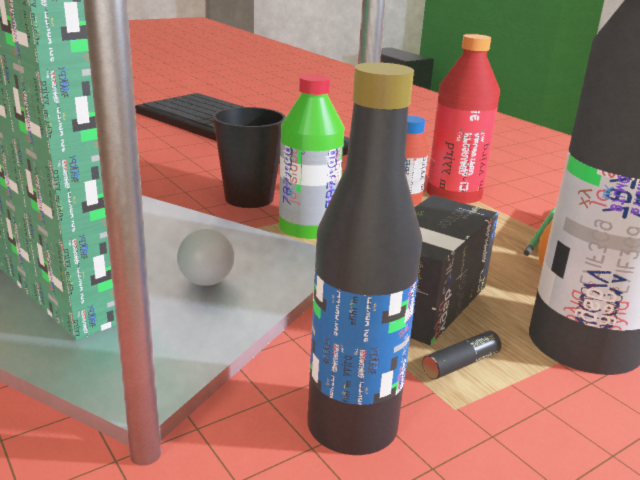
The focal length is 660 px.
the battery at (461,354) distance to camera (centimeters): 49
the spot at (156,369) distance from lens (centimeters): 46
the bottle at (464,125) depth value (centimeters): 75
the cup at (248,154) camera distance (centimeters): 71
